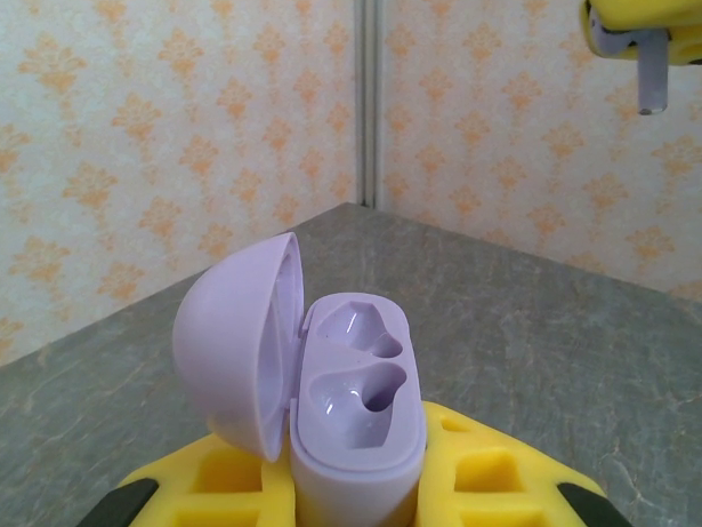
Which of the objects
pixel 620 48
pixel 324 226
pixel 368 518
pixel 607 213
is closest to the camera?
pixel 368 518

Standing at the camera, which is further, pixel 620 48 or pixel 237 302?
pixel 620 48

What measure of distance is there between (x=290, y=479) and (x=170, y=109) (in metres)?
0.57

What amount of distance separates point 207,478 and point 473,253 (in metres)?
0.65

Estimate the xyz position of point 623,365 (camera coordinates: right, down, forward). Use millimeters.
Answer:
(283, 106, 463)

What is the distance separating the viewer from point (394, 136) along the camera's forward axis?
82.1 centimetres

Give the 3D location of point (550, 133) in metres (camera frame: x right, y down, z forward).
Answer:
(0.291, -0.189, 0.651)

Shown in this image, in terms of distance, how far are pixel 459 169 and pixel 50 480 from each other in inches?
26.73

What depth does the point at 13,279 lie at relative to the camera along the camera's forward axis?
464 millimetres

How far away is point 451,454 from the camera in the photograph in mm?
67

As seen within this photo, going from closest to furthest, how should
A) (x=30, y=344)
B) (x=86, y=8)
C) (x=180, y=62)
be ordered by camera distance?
(x=86, y=8) < (x=30, y=344) < (x=180, y=62)

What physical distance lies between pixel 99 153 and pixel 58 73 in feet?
0.28

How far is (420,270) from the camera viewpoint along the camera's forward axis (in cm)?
64.0

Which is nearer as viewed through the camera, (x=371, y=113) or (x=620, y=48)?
(x=620, y=48)

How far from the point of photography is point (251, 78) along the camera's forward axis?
62.5 cm

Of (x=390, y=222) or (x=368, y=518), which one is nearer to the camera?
(x=368, y=518)

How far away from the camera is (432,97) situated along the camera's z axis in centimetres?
74.5

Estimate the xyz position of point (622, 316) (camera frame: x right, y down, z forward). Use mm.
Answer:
(327, 63, 536)

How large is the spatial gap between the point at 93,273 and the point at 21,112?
0.19m

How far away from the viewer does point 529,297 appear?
57.4 centimetres

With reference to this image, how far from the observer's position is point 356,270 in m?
0.64

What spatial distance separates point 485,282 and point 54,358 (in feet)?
1.73

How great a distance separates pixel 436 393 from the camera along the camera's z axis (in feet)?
1.42
